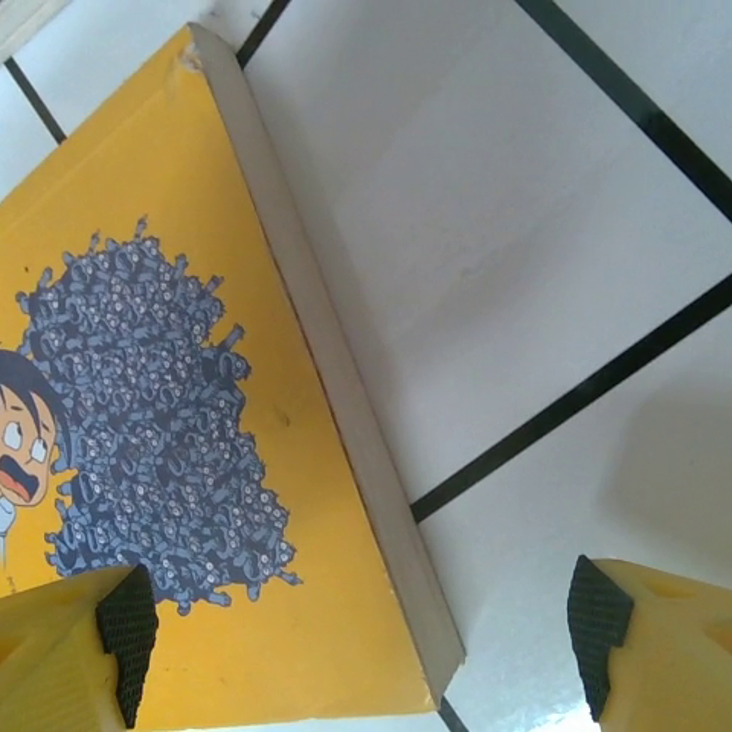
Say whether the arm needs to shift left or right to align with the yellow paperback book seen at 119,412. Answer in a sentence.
For alignment with the yellow paperback book seen at 119,412, the direction of travel is left.
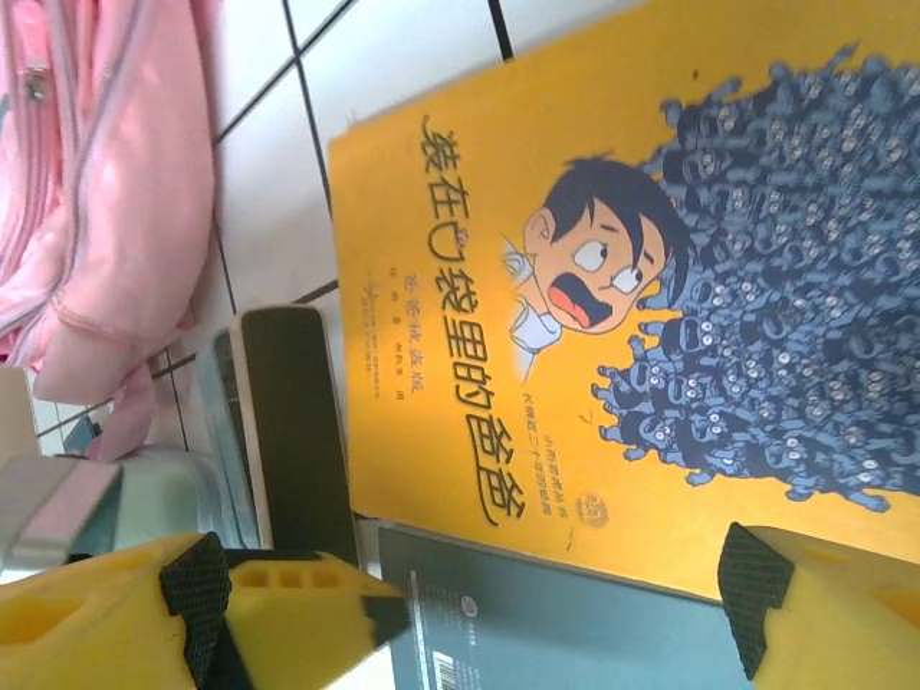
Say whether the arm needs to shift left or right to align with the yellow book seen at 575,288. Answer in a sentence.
For alignment with the yellow book seen at 575,288, the direction of travel is right.
